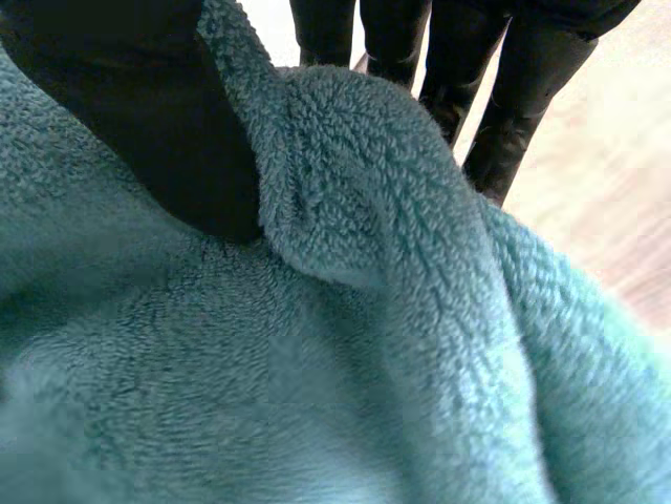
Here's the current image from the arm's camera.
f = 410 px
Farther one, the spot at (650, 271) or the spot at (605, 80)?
the spot at (605, 80)
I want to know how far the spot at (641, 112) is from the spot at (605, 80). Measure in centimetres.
6.1 cm
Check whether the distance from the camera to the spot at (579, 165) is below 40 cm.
no
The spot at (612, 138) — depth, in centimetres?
47.6 cm
